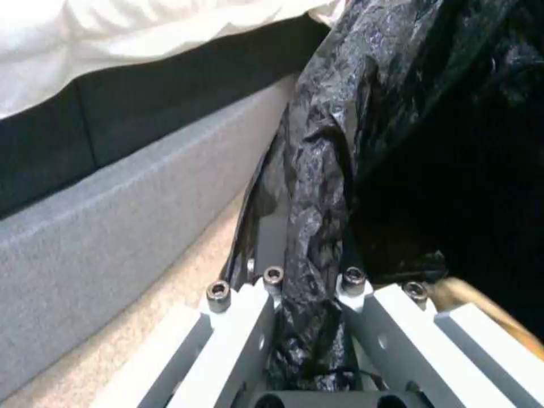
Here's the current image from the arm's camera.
(1) In this image, is pixel <224, 79> over 20 centimetres away from the camera?
Solution: Yes
(2) In this image, is pixel <158, 185> over 20 centimetres away from the camera?
Solution: Yes
(3) In this image, is pixel <41, 332> over 17 centimetres away from the camera?
Solution: Yes
(4) In this image, is pixel <202, 228> over 100 centimetres away from the camera?
Solution: No
(5) In this image, is pixel <66, 77> over 13 centimetres away from the camera?
Solution: Yes
(6) In this image, is pixel <437, 83> over 7 centimetres away from the camera?
Solution: Yes
